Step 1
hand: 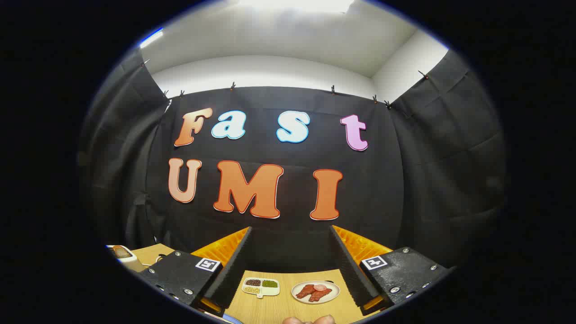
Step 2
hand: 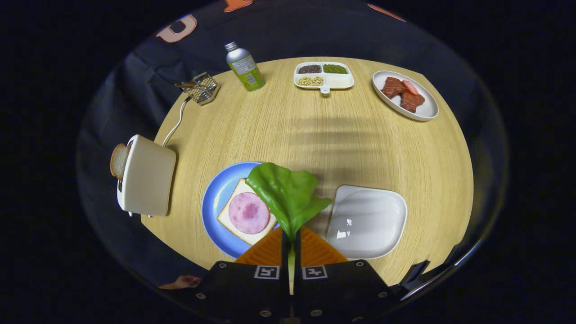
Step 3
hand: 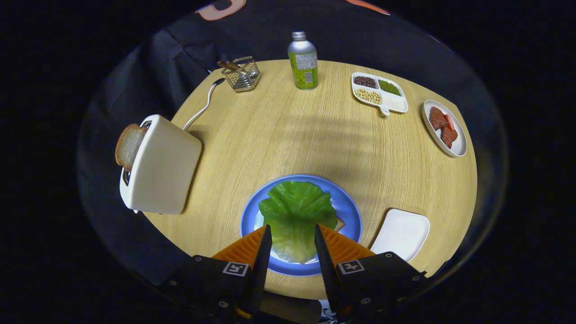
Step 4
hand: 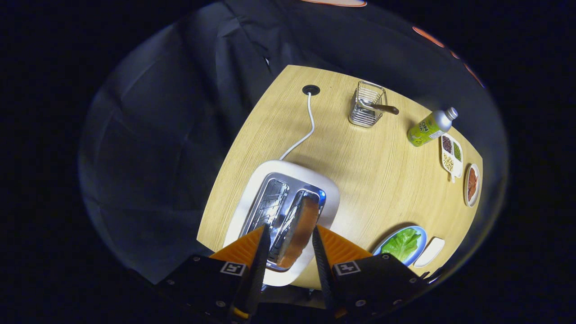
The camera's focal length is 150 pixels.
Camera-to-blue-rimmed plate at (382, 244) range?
26.0 centimeters.
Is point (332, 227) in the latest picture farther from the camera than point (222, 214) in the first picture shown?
No.
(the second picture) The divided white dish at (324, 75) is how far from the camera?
31.6 centimeters.
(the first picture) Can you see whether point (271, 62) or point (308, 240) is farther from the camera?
Point (271, 62).
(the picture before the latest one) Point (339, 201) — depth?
23.1 centimeters.
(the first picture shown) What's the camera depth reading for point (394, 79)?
129.8 centimeters.
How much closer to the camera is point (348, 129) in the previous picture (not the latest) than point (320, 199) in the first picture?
46.9 centimeters.
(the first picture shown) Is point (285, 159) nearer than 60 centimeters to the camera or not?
No.
